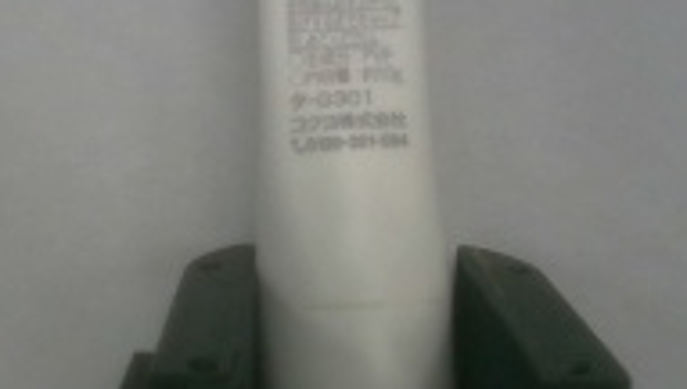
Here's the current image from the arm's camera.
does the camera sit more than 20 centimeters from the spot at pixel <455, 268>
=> No
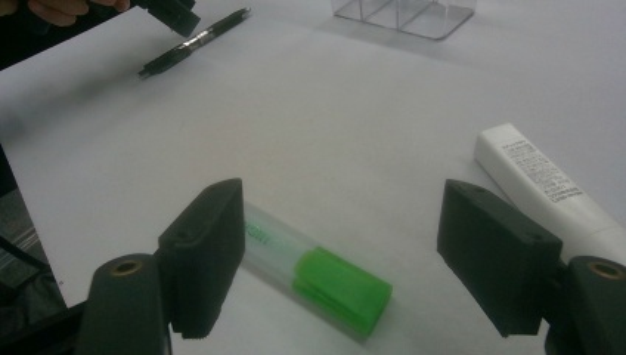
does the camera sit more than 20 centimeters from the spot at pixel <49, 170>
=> Yes
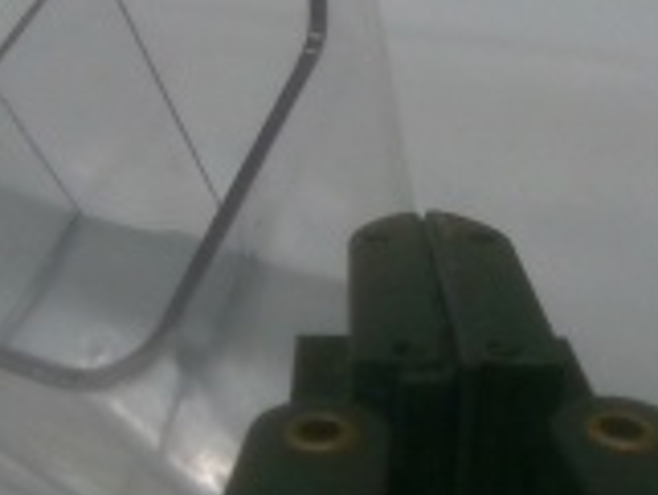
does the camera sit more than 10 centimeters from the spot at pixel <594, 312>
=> Yes
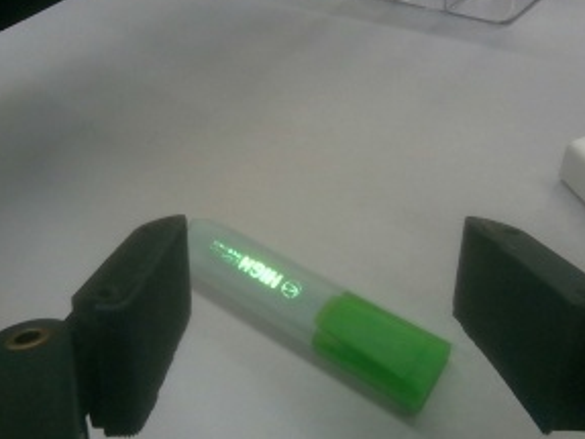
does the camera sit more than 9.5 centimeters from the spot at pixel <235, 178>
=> Yes
